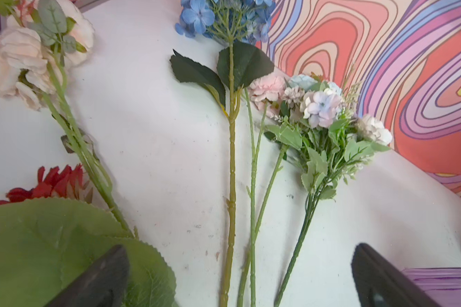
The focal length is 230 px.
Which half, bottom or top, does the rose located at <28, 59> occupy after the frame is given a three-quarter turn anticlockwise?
top
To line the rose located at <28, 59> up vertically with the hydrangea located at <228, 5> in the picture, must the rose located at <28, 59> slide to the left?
no
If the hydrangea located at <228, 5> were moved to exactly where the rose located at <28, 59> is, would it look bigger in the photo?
yes
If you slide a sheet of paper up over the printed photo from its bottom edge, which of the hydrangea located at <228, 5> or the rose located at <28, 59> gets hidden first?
the rose
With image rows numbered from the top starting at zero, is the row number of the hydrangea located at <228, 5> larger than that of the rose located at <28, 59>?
no
